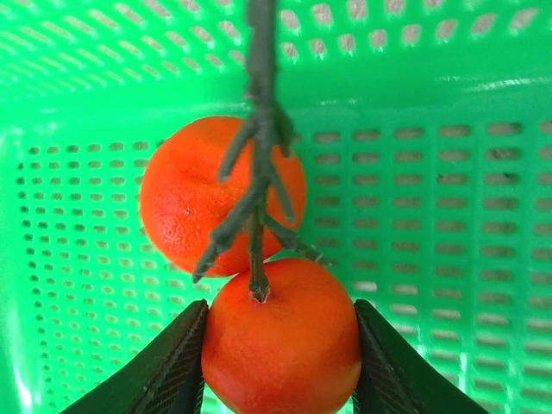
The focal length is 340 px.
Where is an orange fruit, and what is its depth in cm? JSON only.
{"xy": [279, 355], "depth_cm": 7.4}
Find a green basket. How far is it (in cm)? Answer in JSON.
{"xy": [418, 99], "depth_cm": 9.2}
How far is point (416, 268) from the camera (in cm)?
10.0
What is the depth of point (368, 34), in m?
0.07
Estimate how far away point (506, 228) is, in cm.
9.0
